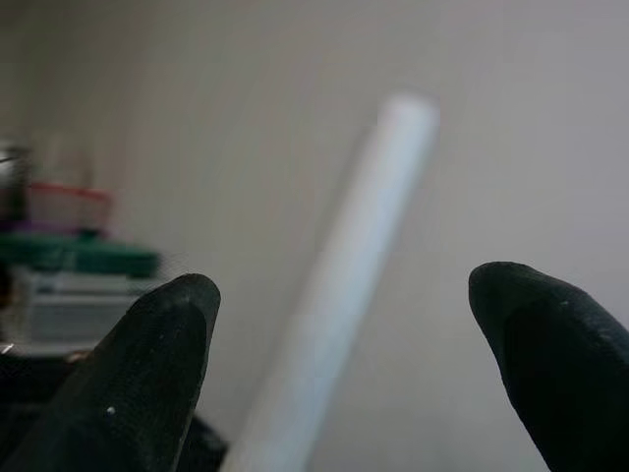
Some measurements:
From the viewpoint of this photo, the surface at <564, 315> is 7 cm away.
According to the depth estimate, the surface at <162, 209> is 94 cm from the camera.
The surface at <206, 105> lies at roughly 90 cm from the camera.
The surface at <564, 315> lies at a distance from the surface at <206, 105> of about 93 cm.
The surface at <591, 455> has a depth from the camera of 6 cm.
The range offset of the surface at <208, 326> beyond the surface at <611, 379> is 3 cm.
